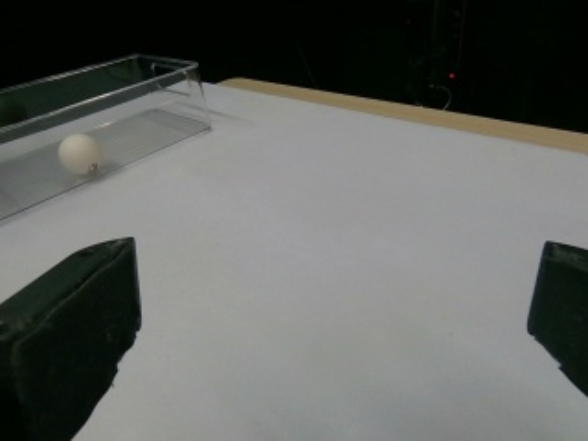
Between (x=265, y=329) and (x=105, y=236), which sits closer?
(x=265, y=329)

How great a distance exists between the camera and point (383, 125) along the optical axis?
0.44 metres

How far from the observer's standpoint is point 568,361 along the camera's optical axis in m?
0.08

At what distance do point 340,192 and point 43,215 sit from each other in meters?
0.27

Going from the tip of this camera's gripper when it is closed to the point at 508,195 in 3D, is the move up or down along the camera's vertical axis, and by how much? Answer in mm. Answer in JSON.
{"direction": "up", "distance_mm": 25}

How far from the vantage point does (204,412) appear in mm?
188

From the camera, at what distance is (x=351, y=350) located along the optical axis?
20.8cm

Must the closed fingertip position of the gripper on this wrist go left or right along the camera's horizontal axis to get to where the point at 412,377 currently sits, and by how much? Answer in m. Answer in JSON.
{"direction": "right", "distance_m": 0.048}

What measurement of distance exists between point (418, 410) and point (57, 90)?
512mm

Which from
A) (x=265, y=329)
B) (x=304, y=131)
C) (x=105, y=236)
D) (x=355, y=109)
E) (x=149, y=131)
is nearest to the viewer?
(x=265, y=329)

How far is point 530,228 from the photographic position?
268 millimetres

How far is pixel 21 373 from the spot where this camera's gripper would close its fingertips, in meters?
0.08

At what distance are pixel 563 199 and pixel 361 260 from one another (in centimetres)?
16.1

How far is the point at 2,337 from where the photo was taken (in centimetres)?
5.2

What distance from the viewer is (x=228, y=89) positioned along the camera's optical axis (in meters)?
0.64

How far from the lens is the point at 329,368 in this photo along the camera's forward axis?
200 mm

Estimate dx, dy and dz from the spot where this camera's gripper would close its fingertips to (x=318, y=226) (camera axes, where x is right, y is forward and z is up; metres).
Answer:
(0.010, 0.188, 0.002)

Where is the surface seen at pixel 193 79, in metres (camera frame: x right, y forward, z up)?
(-0.115, 0.456, 0.161)

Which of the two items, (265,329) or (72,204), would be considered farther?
(72,204)

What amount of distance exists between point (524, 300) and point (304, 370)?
128 mm

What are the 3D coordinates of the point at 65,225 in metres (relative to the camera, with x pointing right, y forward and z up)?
(-0.199, 0.346, -0.004)

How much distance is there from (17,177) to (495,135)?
0.53 metres

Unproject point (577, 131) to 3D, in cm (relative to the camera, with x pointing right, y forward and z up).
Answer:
(100.1, 139.9, 31.5)

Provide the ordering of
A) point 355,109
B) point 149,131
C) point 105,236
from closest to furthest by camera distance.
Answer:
point 105,236
point 149,131
point 355,109

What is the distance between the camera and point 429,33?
1668mm

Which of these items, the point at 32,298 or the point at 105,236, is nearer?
the point at 32,298

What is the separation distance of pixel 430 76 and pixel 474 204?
163.0cm
